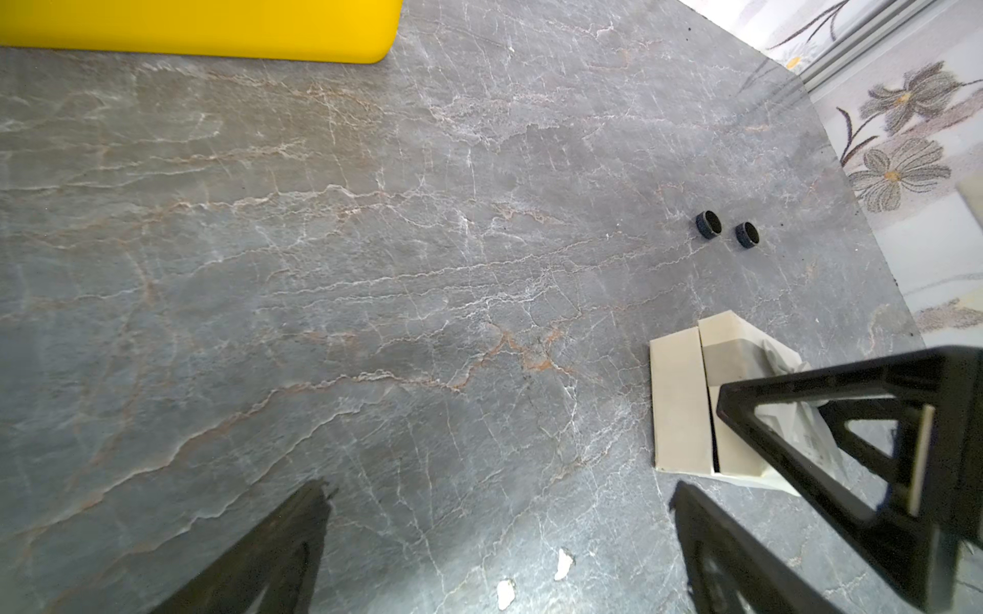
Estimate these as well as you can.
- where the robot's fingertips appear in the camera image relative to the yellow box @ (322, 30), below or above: Below.
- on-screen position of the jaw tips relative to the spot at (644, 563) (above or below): Above.
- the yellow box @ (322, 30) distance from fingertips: 19.4 centimeters.
